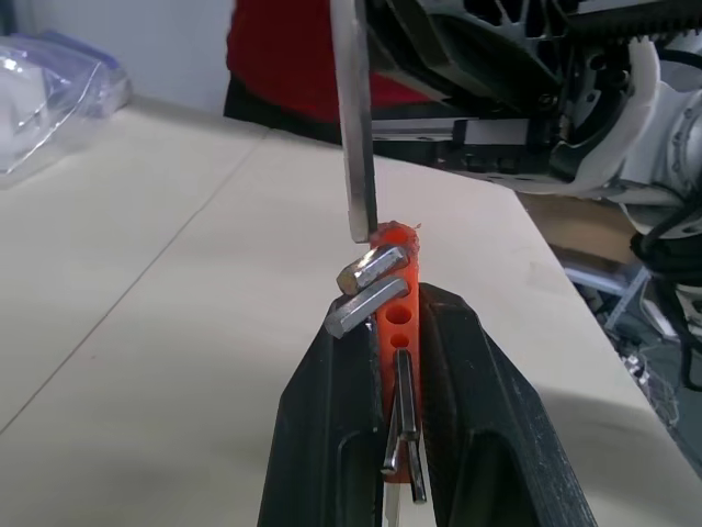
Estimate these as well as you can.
how much further back is the spot at pixel [539, 182] compared to the spot at pixel [443, 299]
I need it in mm. Answer in a sentence.
Answer: That's about 67 millimetres.
what is distance of the spot at pixel [328, 369] to the camera
I need it in mm. Tell me briefly.
Answer: 65 millimetres from the camera.
the spot at pixel [547, 34] vs the spot at pixel [655, 163], which is further away
Answer in a sentence.
Answer: The spot at pixel [655, 163] is farther.
Find the distance between the spot at pixel [21, 392] and the camera. I need it in mm. Tell me briefly.
Answer: Estimated at 211 millimetres.
